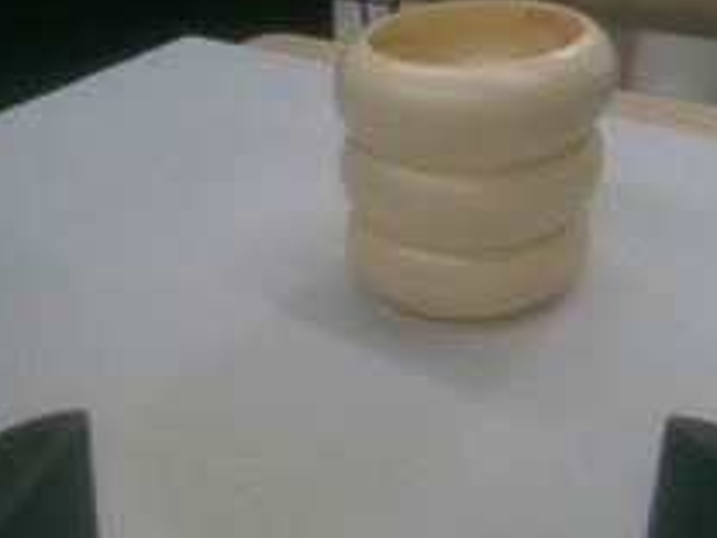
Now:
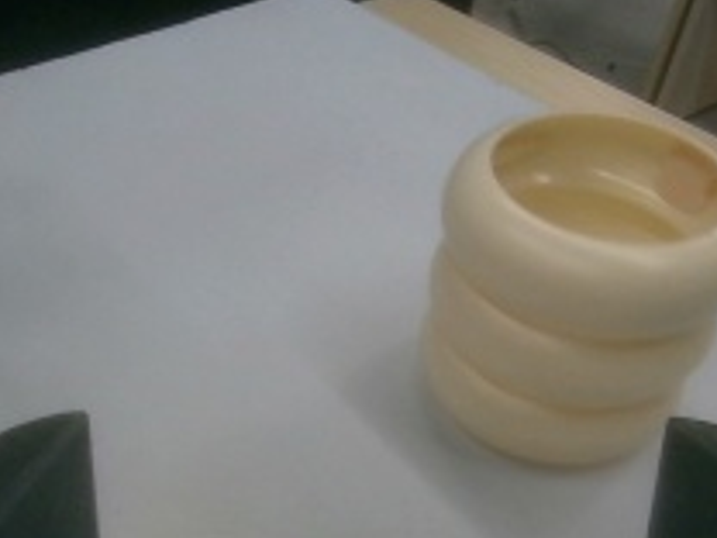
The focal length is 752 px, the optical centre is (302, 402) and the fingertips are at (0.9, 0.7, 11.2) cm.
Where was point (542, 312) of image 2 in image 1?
[444, 151]
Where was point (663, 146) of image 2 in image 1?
[515, 19]
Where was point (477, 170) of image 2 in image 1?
[360, 52]
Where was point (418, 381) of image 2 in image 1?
[355, 286]
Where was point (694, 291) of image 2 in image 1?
[568, 98]
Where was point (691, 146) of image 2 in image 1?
[541, 9]
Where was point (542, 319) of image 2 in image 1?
[446, 160]
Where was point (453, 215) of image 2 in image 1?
[348, 100]
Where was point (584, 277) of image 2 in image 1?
[469, 104]
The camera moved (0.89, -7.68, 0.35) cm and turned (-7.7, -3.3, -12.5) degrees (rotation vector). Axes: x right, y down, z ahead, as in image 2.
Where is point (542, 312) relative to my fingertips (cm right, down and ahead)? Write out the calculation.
In image 1: (444, 151)
Lens distortion: small
With the camera's turn undone = (444, 151) rotated by (7.7, 3.3, 12.5) degrees = (564, 74)
Parallax in y = 74 - 312 = -238 px
Pixels from centre = 74 - 402 = -328 px
Depth = (focal length * move down - pixels from centre * move ahead) / parallax = (752 * (-7.68) - (-328) * 0.35) / (-238) = (-5775.36 - (-114.8)) / (-238) = -5660.56 / (-238) = 23.8 cm
Right of the camera = (x - centre x) * depth / focal length = (542 - 302) * 23.8 / 752 = 7.6 cm
Down from the camera = (y - centre y) * depth / focal length = (312 - 402) * 23.8 / 752 = -2.8 cm
Offset = (right, down, depth) - fingertips = (7.6, -2.8, 23.8) - (0.9, 0.7, 11.2) = (6.7, -3.5, 12.6) cm
Would the fingertips close on that exact spot? no
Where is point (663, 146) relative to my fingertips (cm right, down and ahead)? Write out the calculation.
In image 1: (515, 19)
Lens distortion: small
With the camera's turn undone = (515, 19) rotated by (7.7, 3.3, 12.5) degrees = (680, -60)
Parallax in y = -60 - 146 = -206 px
Pixels from centre = -60 - 402 = -462 px
Depth = (focal length * move down - pixels from centre * move ahead) / parallax = (752 * (-7.68) - (-462) * 0.35) / (-206) = (-5775.36 - (-161.7)) / (-206) = -5613.66 / (-206) = 27.3 cm
Right of the camera = (x - centre x) * depth / focal length = (663 - 302) * 27.3 / 752 = 13.1 cm
Down from the camera = (y - centre y) * depth / focal length = (146 - 402) * 27.3 / 752 = -9.3 cm
Offset = (right, down, depth) - fingertips = (13.1, -9.3, 27.3) - (0.9, 0.7, 11.2) = (12.2, -10.0, 16.1) cm
Would the fingertips close on that exact spot? no
